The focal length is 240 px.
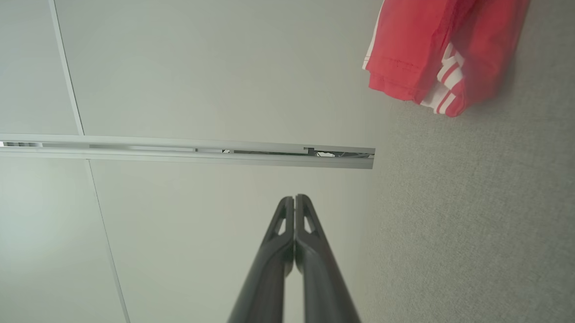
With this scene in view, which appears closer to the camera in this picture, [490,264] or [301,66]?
[490,264]

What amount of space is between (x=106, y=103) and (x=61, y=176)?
277mm

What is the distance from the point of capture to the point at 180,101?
78.3cm

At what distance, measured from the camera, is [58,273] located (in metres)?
0.824

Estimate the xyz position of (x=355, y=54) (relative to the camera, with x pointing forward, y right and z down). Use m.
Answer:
(0.719, 0.198, -0.310)

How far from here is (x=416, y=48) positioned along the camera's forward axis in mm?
244

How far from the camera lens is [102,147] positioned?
724 millimetres

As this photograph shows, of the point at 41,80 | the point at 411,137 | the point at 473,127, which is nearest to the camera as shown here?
the point at 473,127

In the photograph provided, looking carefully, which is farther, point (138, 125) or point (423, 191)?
point (138, 125)

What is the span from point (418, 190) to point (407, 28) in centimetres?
18.7

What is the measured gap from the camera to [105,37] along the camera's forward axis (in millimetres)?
691

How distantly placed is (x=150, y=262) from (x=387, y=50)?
0.956m

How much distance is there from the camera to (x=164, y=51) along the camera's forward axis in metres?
0.755

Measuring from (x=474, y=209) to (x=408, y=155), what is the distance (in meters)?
0.152

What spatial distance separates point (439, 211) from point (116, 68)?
35.32 inches

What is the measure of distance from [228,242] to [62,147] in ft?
1.895

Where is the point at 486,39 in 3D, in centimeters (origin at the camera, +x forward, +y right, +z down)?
(19.5, 16.2, -10.0)

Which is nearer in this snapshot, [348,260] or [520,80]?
[520,80]

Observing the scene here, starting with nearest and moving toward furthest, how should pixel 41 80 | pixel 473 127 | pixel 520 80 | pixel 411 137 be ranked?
pixel 520 80 → pixel 473 127 → pixel 411 137 → pixel 41 80

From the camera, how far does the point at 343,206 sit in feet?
2.644

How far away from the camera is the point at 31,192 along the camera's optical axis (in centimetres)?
75.4

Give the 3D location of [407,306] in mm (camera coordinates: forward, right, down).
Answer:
(285, 152, 184)

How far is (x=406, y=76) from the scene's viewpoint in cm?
26.0
